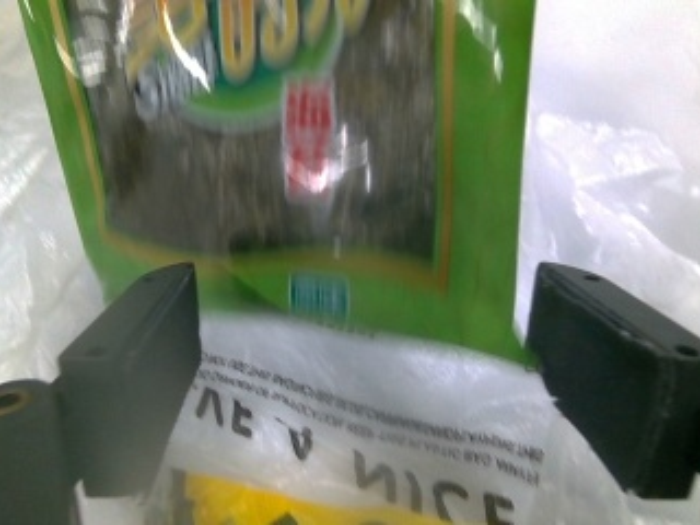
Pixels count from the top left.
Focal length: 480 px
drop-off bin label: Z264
Operator: distance camera the printed bag @ (351, 438)
Tell me briefly.
Robot: That's 0.149m.
Operator: Please report the distance between the lens and the spot at (300, 491). Tell me briefly.
Robot: The spot at (300, 491) sits about 0.142m away.
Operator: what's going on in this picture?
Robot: a gripper's two dark jaws are on either side of a shiny green packet, with crinkly white plastic bags underneath.
Operator: Is the spot at (399, 495) set back farther from the camera than the spot at (156, 414)? True or false?
Robot: True.
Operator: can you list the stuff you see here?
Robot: there's a green packet, a white plastic bag with printing on it, and two black gripper jaws.
Operator: How far into the scene is the spot at (331, 471), counting from the camera? Tell me briefly.
Robot: Around 0.145m.
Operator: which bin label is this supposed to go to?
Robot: it should go to the bin labeled Z264.
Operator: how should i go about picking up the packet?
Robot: gently pinch it by the edges
